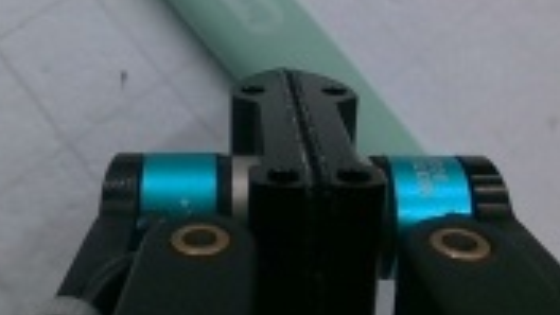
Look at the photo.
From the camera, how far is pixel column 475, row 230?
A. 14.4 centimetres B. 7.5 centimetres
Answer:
B. 7.5 centimetres
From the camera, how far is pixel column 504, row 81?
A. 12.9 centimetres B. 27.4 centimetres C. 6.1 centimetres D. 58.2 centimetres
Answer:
A. 12.9 centimetres
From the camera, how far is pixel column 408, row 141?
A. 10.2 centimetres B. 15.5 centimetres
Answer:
A. 10.2 centimetres
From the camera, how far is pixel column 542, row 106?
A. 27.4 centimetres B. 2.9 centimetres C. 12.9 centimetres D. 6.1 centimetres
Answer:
C. 12.9 centimetres
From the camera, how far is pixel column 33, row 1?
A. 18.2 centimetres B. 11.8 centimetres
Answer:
B. 11.8 centimetres
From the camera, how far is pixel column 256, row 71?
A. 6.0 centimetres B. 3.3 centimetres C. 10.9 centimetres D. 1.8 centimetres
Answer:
C. 10.9 centimetres
